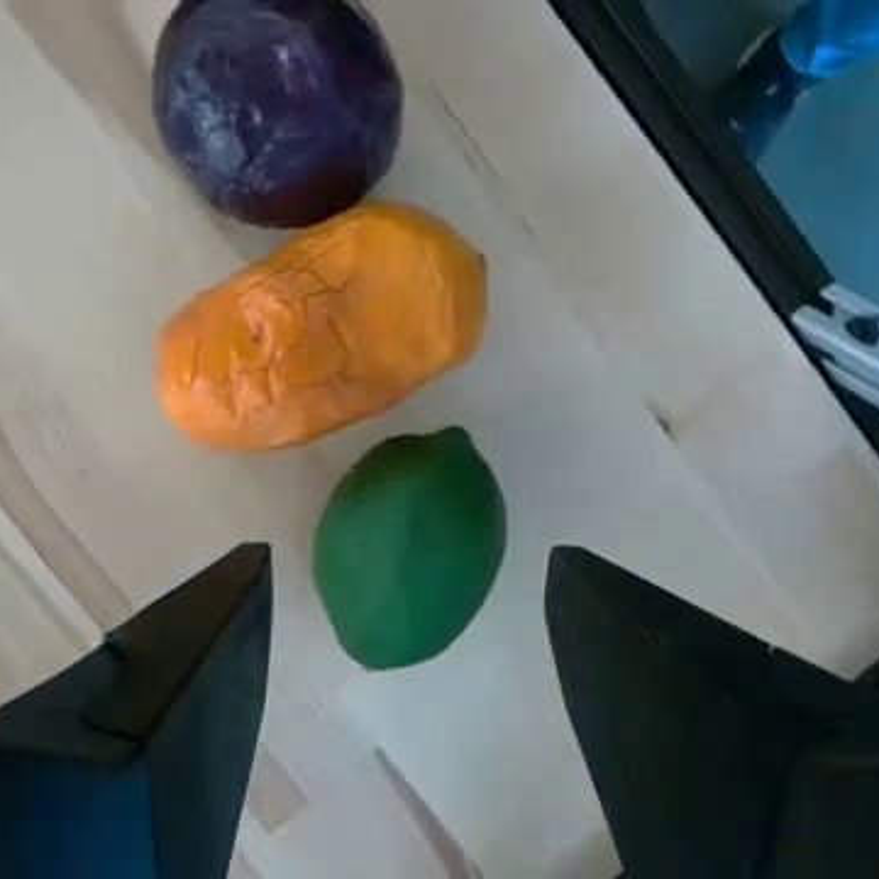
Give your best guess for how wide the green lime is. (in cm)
roughly 5.5 centimeters
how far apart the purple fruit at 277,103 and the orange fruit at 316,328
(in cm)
roughly 5.3 centimeters
